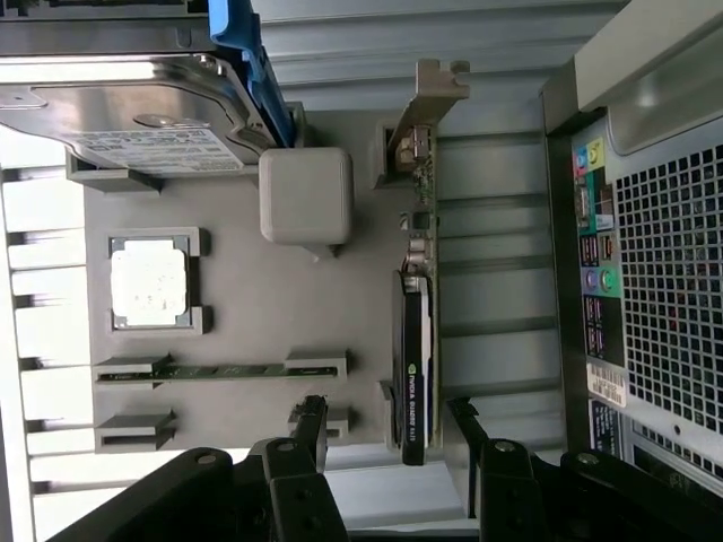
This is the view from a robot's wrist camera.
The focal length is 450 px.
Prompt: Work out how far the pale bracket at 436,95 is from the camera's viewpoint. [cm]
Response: I'd estimate 15.8 cm.

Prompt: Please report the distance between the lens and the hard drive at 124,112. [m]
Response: About 0.158 m from the camera.

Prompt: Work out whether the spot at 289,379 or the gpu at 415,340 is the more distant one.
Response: Farther: the spot at 289,379

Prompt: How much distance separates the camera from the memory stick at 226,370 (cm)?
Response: Roughly 26.3 cm from the viewpoint.

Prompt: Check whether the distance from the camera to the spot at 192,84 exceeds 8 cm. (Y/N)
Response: Y.

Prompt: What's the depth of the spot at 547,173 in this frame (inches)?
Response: Maybe 10.6 in.

